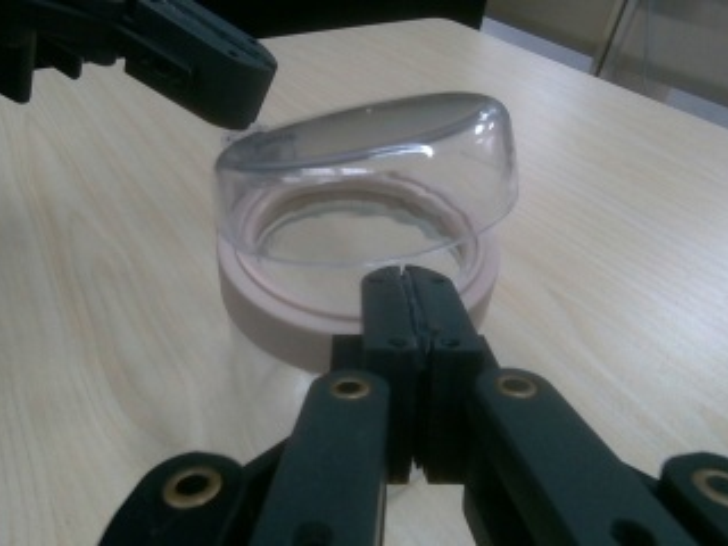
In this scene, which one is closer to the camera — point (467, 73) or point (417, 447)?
point (417, 447)

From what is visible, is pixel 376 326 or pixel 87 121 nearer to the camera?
pixel 376 326

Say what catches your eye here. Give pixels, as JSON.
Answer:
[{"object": "container", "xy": [365, 180]}]

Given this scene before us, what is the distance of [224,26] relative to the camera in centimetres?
15.5

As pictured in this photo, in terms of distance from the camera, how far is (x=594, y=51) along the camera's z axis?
152.6cm

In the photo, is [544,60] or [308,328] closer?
[308,328]

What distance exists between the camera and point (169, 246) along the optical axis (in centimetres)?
27.2

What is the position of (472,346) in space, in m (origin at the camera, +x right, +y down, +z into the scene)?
(0.017, 0.011, 0.076)

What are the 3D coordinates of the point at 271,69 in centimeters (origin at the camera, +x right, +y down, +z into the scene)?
(-2.8, -6.2, 14.9)

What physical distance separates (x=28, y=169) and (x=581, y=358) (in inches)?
13.60

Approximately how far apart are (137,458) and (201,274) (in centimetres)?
10.4

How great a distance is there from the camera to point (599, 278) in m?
0.280

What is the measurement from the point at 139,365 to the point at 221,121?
11.9 cm

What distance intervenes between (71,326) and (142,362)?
0.043 metres

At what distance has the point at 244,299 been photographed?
0.391 feet

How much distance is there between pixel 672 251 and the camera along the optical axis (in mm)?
307

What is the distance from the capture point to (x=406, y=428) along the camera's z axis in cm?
7.5

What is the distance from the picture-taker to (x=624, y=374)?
228mm
